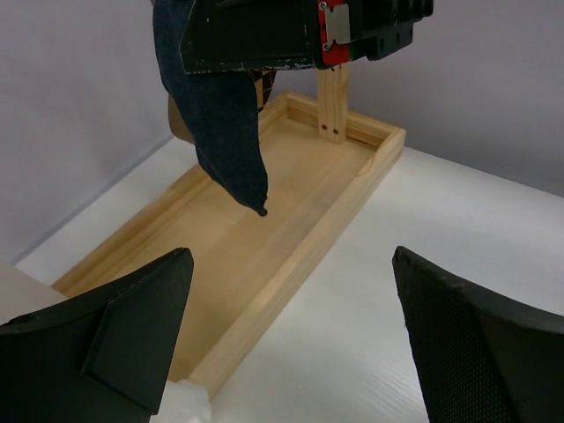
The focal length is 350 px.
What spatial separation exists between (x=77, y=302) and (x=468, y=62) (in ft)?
1.806

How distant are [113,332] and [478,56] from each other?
1.790ft

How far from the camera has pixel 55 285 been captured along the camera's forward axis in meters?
0.418

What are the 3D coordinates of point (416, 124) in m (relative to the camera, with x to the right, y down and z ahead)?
(0.225, -0.152, 0.595)

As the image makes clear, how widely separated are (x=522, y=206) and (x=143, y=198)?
22.52 inches

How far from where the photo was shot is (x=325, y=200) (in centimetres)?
51.4

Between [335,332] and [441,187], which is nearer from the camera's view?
[335,332]

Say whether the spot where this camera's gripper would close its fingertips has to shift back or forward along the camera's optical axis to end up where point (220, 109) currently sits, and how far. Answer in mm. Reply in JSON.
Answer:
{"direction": "forward", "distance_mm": 20}

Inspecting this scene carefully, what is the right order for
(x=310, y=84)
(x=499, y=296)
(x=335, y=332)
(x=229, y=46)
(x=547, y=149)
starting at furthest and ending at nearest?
(x=310, y=84)
(x=547, y=149)
(x=335, y=332)
(x=229, y=46)
(x=499, y=296)

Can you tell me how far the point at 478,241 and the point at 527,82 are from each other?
22.3 cm

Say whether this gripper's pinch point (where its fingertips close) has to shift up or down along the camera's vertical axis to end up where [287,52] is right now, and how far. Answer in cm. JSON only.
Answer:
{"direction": "up", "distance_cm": 7.7}

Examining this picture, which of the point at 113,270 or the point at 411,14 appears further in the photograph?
the point at 113,270

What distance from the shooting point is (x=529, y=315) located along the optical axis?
0.077 meters

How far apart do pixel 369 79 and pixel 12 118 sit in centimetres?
54.4

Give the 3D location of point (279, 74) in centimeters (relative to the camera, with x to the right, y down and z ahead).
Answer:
(-1.4, -28.3, 70.6)

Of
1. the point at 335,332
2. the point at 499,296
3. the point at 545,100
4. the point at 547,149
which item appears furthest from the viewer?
the point at 547,149

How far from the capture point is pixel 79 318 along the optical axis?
2.95 inches

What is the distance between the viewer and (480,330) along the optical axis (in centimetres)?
7.9

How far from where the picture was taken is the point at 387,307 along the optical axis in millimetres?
405

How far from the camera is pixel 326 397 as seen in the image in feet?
1.157

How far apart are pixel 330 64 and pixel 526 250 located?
0.448 m

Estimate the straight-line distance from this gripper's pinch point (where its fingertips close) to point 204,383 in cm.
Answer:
25.1

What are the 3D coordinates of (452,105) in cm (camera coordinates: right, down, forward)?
(25.9, -16.7, 53.3)

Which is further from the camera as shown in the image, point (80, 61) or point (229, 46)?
point (80, 61)

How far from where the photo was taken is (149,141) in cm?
65.6

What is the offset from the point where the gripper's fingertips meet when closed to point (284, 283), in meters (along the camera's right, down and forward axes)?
(-0.004, 0.062, 0.241)

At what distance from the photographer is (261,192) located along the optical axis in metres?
0.190
